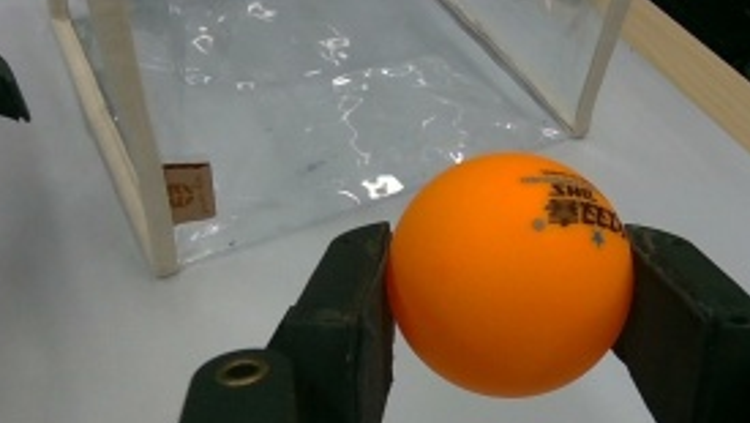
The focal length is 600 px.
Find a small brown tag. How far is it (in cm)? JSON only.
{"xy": [186, 176], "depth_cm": 23.3}
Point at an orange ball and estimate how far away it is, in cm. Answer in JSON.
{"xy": [508, 268], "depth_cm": 7.0}
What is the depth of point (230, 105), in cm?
33.6
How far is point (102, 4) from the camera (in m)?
0.179
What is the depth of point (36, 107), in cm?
31.1
